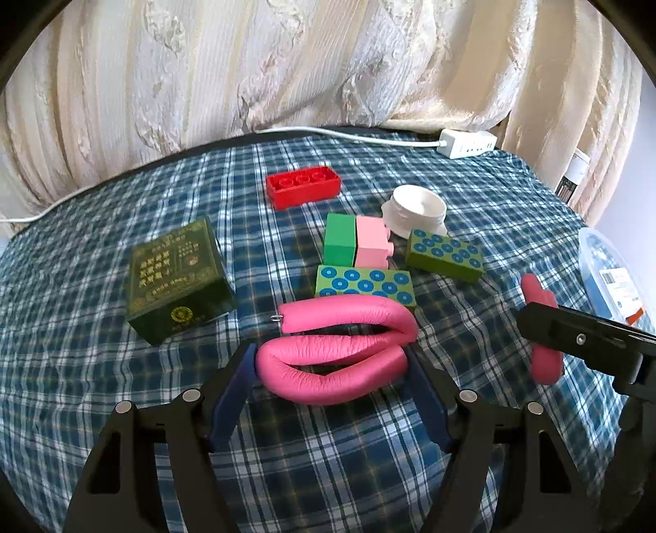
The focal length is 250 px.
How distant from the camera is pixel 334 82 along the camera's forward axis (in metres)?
0.281

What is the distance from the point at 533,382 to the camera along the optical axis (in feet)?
0.396

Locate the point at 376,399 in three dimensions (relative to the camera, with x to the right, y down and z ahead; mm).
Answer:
(24, 63, 118)

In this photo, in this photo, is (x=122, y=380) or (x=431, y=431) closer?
(x=431, y=431)

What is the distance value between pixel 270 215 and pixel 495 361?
0.209m

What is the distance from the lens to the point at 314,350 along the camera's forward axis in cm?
11.4

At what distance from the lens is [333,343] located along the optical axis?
0.381ft

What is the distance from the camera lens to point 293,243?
0.625 feet

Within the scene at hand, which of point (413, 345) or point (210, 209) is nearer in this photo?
point (413, 345)

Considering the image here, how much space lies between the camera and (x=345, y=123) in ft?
1.162

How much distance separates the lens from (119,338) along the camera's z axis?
12.5cm

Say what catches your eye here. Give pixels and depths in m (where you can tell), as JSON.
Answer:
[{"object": "dark green box", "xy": [178, 279], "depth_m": 0.122}, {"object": "folded pink foam tube", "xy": [340, 353], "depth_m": 0.115}, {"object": "red brick", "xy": [304, 191], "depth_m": 0.213}, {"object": "white lid", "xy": [414, 209], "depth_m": 0.199}, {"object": "checked cloth", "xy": [103, 390]}]

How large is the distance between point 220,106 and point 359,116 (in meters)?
0.215

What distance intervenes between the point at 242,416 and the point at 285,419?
2.2cm

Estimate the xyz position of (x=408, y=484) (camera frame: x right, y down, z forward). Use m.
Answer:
(0.038, 0.100, 0.087)

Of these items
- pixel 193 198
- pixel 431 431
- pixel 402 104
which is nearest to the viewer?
pixel 431 431

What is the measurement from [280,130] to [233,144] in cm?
8.0

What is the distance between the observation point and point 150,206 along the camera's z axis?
0.727 ft
